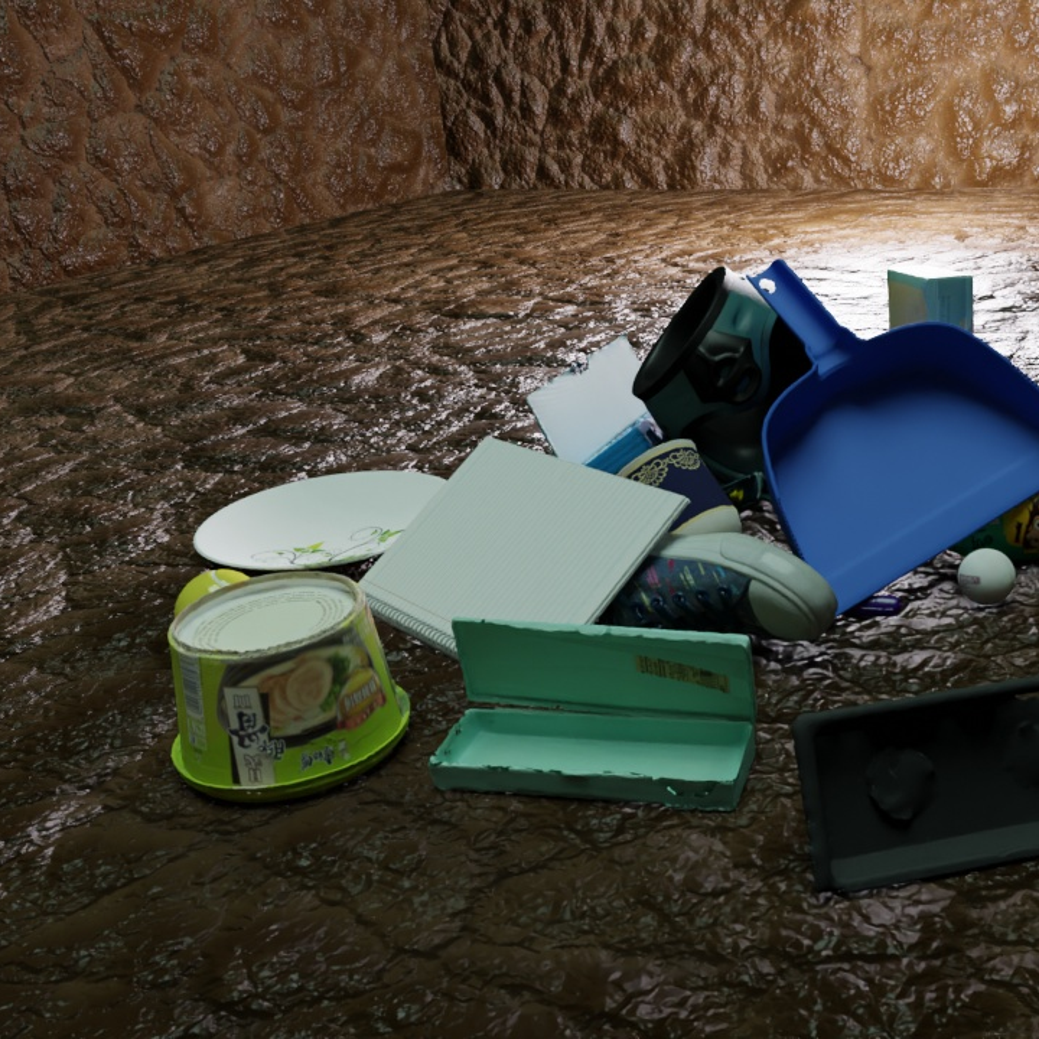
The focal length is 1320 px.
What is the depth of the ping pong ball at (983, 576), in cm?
94.7
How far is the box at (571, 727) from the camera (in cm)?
77.2
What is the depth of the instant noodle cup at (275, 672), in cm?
82.2
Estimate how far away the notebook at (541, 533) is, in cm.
98.1
